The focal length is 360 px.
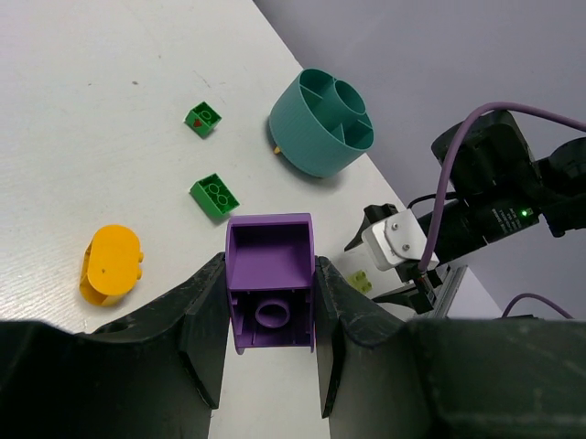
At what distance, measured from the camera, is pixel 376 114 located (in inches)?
29.03

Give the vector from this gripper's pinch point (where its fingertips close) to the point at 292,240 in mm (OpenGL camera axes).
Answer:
(8, 9, -1)

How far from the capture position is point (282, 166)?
0.537m

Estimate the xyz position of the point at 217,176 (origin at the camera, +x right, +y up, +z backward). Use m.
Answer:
(-0.080, 0.055, -0.419)

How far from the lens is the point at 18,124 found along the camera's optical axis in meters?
0.328

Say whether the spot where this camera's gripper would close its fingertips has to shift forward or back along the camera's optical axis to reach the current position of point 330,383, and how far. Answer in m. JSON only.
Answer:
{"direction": "back", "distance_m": 0.064}

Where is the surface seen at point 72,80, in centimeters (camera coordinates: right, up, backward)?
(-23.1, 15.5, -38.5)

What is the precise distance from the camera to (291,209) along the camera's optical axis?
19.91 inches

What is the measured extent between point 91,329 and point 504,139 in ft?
1.269

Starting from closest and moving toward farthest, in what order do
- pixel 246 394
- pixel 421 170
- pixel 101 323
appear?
pixel 101 323
pixel 246 394
pixel 421 170

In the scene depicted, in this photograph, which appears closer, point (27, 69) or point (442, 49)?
point (27, 69)

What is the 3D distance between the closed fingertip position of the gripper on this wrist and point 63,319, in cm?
22.4

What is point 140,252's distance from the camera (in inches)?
12.29

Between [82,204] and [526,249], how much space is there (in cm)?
73.5

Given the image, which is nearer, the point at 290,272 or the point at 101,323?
the point at 290,272

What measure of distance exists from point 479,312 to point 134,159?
26.16 inches

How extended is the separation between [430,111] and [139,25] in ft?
1.690

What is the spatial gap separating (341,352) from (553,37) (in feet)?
2.274

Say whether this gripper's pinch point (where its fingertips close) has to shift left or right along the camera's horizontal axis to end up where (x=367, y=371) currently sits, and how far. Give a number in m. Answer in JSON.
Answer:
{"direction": "right", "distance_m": 0.016}

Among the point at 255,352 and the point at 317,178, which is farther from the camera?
the point at 317,178

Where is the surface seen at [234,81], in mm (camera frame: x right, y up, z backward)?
(-81, 222, -562)

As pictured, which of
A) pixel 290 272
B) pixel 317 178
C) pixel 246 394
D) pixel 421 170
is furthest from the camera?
pixel 421 170

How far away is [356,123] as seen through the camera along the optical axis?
53.6cm

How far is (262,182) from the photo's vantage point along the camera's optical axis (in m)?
0.496

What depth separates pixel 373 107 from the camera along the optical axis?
73.6 cm

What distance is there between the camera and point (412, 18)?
640mm
